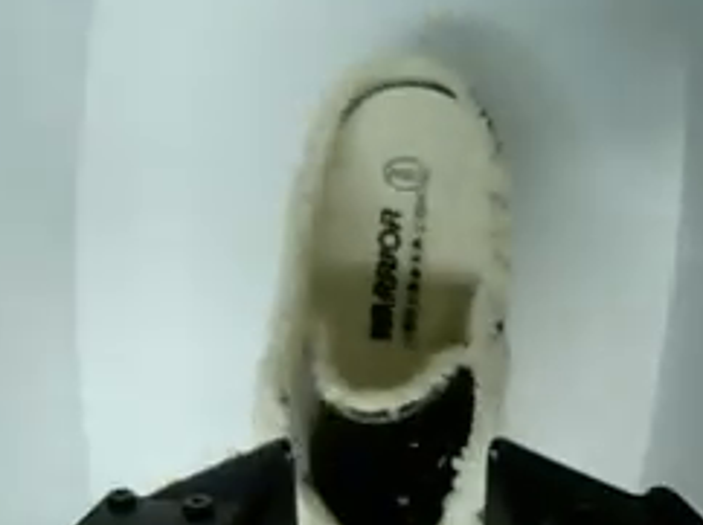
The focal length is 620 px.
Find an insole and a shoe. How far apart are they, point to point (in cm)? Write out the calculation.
Insole: pixel (408, 221), depth ~ 22.9 cm
Shoe: pixel (387, 343), depth ~ 23.9 cm
Offset across the image ~ 4.8 cm
Depth offset = 23.9 - 22.9 = 1.0 cm
Distance = sqrt(offset across the image**2 + depth offset**2) = sqrt(4.8**2 + 1.0**2) = 4.9 cm
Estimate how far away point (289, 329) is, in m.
0.191
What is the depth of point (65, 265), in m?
0.289
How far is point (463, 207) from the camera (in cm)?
22.2
